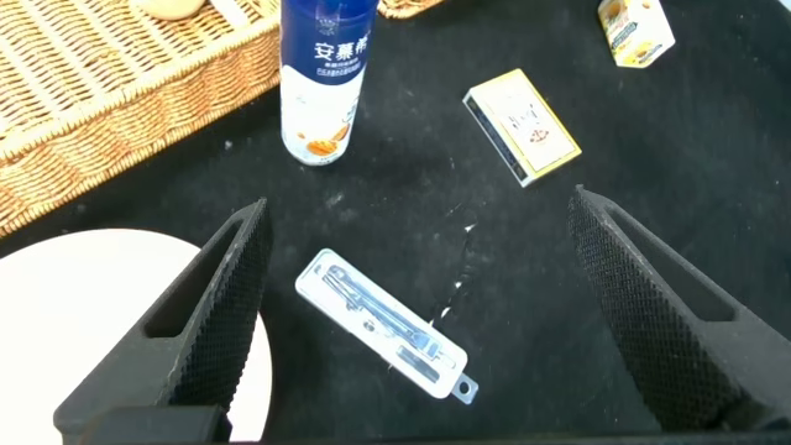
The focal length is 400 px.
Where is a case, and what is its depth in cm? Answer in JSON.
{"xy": [384, 324], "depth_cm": 26.7}
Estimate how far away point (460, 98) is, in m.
0.362
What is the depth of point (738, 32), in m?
0.493
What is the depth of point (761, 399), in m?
0.063
